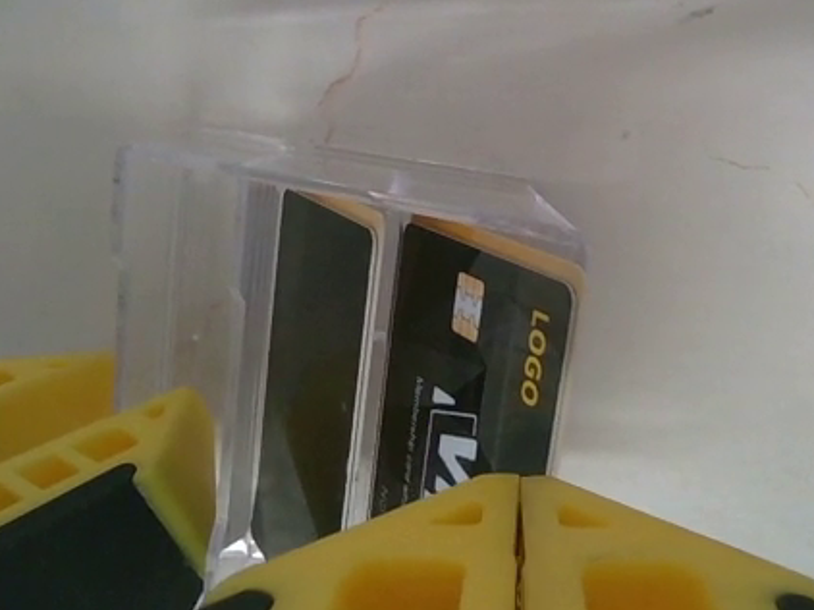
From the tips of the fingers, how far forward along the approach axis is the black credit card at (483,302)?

3.7cm ahead.

